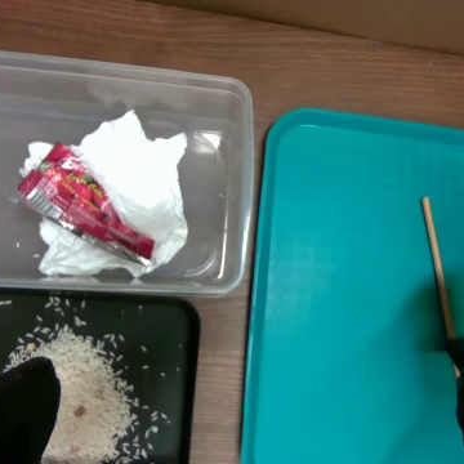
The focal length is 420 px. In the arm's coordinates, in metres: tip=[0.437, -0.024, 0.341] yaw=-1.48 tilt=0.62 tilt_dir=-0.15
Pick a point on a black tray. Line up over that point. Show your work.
Black tray: pixel (157, 321)
Where the gripper would land: (200, 312)
Gap right in the image ≈ -0.042 m
Gap up in the image ≈ -0.009 m
Image right, in the arm's axes = (cos(yaw), sin(yaw)) = (cos(-1.48), sin(-1.48)) = (0.091, -0.996)
Image up, in the arm's axes = (-sin(yaw), cos(yaw)) = (0.996, 0.091)
Move = gap right × image right + gap up × image up = -0.042 × (0.091, -0.996) + (-0.009) × (0.996, 0.091) = (-0.013, 0.041) m
Goal = tip + move = (0.437, -0.024) + (-0.013, 0.041) = (0.424, 0.017) m
Length of the move = √((-0.013)² + 0.041²) = 0.043 m
Lined up before moving (within 0.02 m)? 0.043 ≥ 0.02, so no
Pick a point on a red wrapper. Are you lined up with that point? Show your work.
Red wrapper: pixel (59, 188)
Where the gripper would land: (200, 312)
Gap right in the image ≈ -0.131 m
Gap up in the image ≈ 0.112 m
Image right, in the arm's axes = (cos(yaw), sin(yaw)) = (cos(-1.48), sin(-1.48)) = (0.091, -0.996)
Image up, in the arm's axes = (-sin(yaw), cos(yaw)) = (0.996, 0.091)
Move = gap right × image right + gap up × image up = -0.131 × (0.091, -0.996) + 0.112 × (0.996, 0.091) = (0.100, 0.141) m
Goal = tip + move = (0.437, -0.024) + (0.100, 0.141) = (0.537, 0.117) m
Length of the move = √(0.100² + 0.141²) = 0.173 m
Lined up (within 0.02 m)? 0.173 ≥ 0.02, so no
